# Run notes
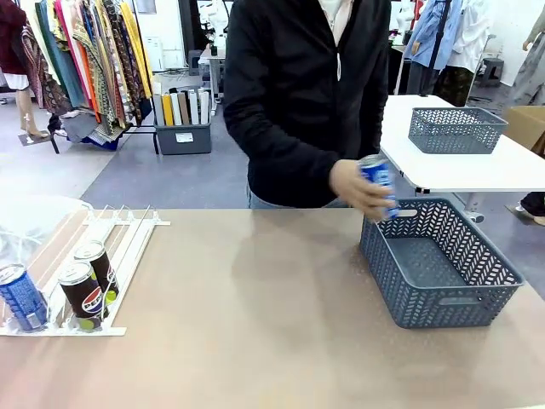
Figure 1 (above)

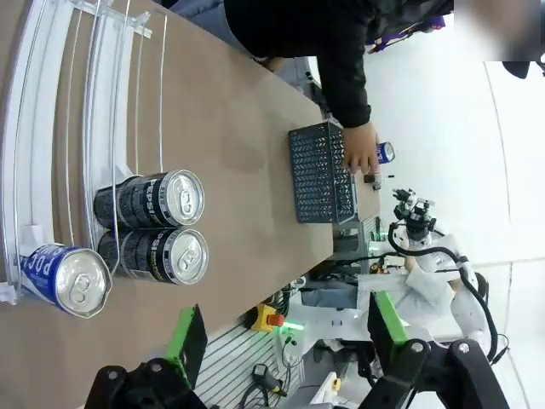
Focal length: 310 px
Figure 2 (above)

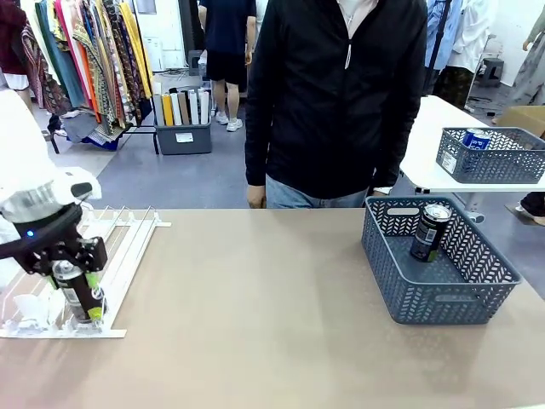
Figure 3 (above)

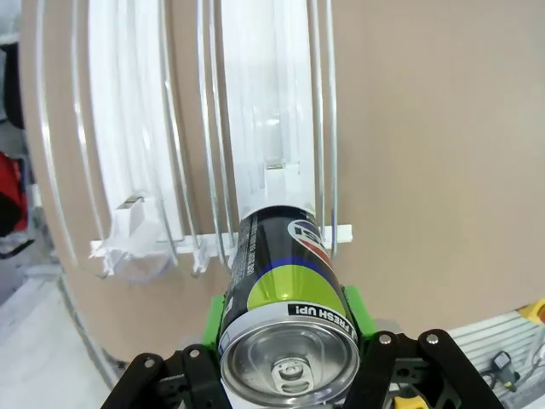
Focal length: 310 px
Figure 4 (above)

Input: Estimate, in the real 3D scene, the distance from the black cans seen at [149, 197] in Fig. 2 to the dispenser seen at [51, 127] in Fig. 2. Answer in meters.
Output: 0.159
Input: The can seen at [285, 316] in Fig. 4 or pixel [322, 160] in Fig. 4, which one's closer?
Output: can seen at [285, 316] in Fig. 4
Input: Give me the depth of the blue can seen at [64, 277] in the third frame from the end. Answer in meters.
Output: 0.194
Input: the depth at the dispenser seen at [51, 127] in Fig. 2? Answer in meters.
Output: 0.281
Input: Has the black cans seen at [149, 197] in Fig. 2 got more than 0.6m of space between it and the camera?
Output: no
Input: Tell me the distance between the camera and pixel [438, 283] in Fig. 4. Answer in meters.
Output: 0.300
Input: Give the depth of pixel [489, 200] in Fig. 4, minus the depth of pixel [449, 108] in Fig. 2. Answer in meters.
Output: -3.205
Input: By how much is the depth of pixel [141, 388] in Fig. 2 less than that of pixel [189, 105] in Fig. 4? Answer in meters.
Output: 0.144
